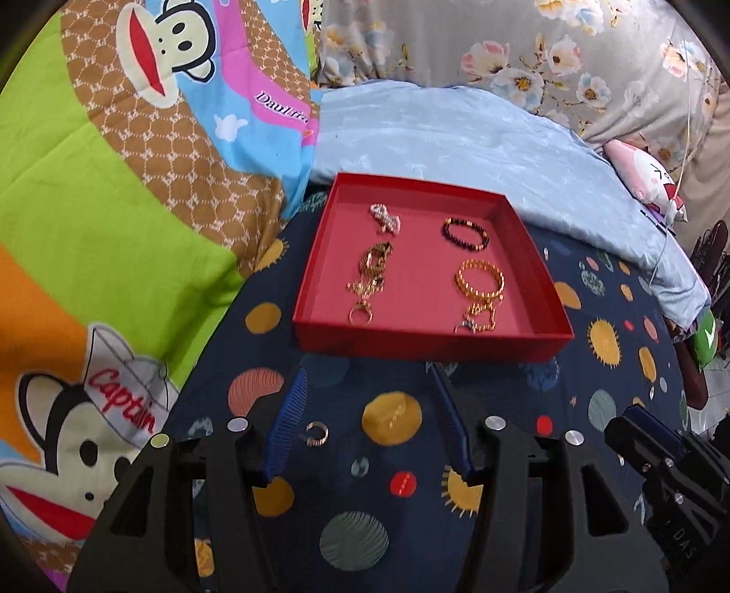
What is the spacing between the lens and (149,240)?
0.182 metres

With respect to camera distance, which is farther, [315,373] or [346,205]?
[346,205]

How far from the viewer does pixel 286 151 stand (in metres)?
0.361

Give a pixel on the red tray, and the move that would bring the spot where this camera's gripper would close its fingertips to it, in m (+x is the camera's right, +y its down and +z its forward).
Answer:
[429,340], offset (0.048, -0.002, 0.074)

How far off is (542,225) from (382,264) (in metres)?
0.295

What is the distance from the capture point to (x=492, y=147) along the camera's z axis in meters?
0.529

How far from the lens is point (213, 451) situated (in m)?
0.059

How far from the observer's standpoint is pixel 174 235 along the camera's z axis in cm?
21.1

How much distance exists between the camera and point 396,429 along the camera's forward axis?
0.641 feet

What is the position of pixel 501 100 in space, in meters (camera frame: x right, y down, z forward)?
(0.533, -0.767, 0.804)

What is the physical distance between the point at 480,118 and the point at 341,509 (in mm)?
990

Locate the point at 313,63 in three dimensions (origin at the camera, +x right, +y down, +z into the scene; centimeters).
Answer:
(-16.4, -73.6, 64.9)

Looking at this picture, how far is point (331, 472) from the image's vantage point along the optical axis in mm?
171

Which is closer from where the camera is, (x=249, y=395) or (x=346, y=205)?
(x=249, y=395)

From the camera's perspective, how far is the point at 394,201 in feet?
1.226

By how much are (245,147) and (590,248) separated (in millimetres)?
591

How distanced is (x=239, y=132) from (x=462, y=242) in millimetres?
352

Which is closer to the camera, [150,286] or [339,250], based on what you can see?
[150,286]
